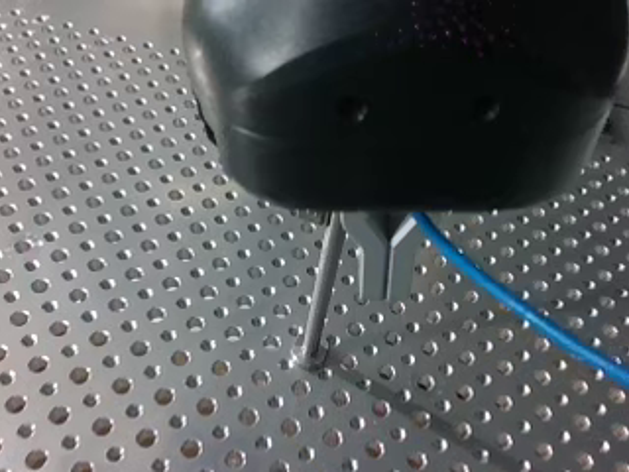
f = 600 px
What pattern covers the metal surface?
Rows of round holes
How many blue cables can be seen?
One
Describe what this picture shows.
A dark, rounded gripper body hangs over a metal surface full of holes, with a thin metal post, a grey forked piece and a blue cable beneath it.
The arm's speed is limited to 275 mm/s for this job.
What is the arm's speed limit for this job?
275 mm/s
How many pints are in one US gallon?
8 pints
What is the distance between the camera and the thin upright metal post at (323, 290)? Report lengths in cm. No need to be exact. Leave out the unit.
25
